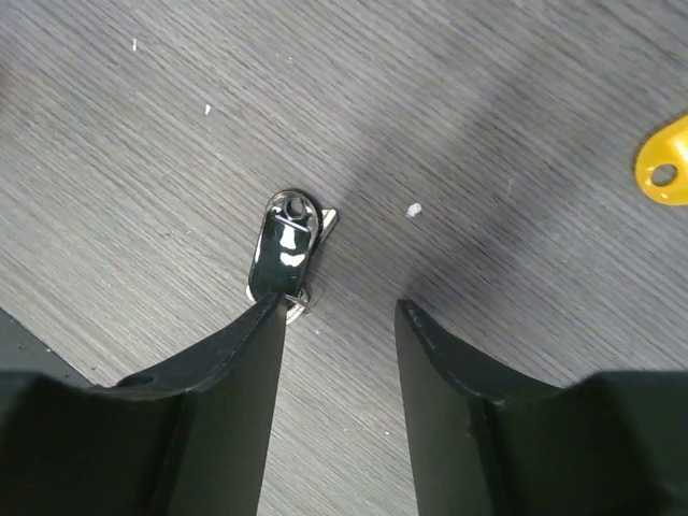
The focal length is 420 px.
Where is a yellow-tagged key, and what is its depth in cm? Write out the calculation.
Pixel: (662, 156)
Endpoints: (661, 129), (661, 202)
Span in the image = 202 - 129 = 73 px
Physical span ≈ 1.9 cm
Distance = focal length * physical span / span in the image = 420 * 1.9 / 73 = 10.9 cm
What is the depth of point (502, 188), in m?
0.126
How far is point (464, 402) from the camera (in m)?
0.067
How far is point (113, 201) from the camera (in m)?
0.177
